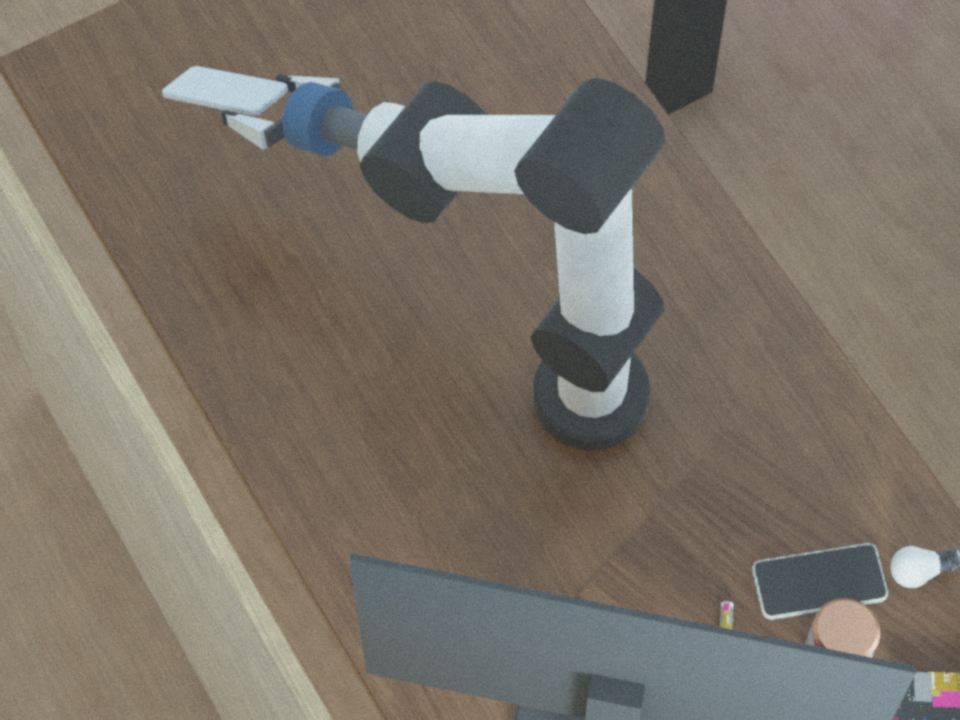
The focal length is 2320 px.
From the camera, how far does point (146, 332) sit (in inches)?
152.43

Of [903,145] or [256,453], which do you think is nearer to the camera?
[256,453]

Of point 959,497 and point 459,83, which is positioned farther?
point 959,497

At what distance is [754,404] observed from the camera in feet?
9.214

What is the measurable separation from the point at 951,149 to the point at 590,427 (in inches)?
59.35

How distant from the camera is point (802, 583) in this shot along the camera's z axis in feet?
8.842

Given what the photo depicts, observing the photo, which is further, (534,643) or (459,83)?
(459,83)

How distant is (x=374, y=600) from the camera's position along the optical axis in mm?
2307

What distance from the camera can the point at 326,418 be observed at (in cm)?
280.2

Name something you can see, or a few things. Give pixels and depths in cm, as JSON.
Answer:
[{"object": "phone", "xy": [225, 90], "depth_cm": 273.9}]

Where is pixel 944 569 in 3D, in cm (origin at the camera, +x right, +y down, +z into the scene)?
(53.7, 24.2, 268.6)

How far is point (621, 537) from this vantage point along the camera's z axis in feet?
8.965

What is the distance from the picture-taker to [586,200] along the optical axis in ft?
7.495

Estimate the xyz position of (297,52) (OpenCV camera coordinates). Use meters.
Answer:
(-0.239, -0.402, 3.037)

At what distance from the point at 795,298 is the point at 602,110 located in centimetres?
65.6

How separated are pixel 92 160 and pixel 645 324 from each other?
0.797m

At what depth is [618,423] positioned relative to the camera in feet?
9.053

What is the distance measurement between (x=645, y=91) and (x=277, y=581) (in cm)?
110.4
